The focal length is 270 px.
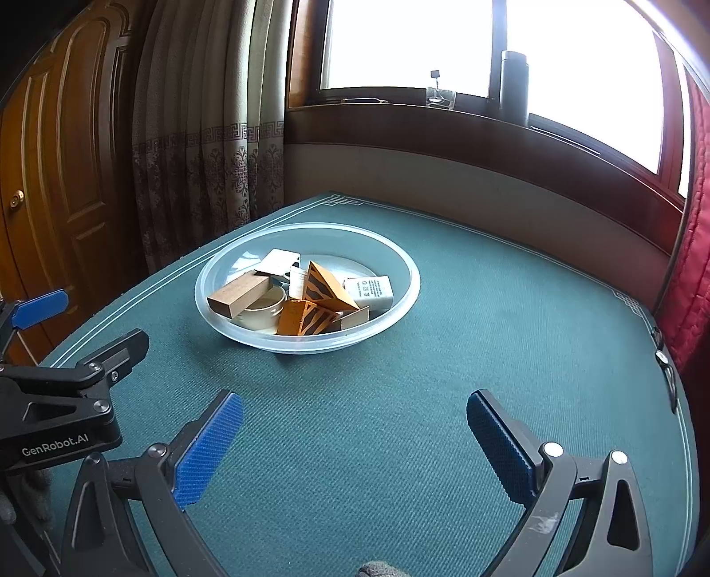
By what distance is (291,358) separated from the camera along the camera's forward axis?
213mm

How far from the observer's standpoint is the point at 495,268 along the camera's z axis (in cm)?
35.3

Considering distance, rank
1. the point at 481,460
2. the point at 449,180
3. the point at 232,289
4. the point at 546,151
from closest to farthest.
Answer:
1. the point at 481,460
2. the point at 232,289
3. the point at 546,151
4. the point at 449,180

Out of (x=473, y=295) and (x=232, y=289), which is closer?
(x=232, y=289)

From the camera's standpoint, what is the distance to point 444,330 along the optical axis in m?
0.248

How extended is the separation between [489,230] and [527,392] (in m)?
0.420

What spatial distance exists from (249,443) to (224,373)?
65 millimetres

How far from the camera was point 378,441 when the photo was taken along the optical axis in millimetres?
162

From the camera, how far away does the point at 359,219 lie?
459mm

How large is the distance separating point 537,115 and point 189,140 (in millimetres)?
989

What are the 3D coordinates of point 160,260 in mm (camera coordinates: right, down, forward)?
(-752, -197, 837)

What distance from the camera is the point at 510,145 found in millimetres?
397

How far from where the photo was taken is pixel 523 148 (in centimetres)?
38.4

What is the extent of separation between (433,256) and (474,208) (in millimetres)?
243

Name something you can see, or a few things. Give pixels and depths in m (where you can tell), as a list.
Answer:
- white card [278,262]: 0.246 m
- clear bowl [402,306]
- cream round dish [266,311]: 0.215 m
- window sill [444,120]
- wooden block [240,295]: 0.202 m
- patterned curtain [200,147]: 0.659 m

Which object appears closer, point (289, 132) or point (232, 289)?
point (232, 289)

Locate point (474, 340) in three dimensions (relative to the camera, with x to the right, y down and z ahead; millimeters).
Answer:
(111, 27, 239)

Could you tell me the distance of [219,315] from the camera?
200 mm
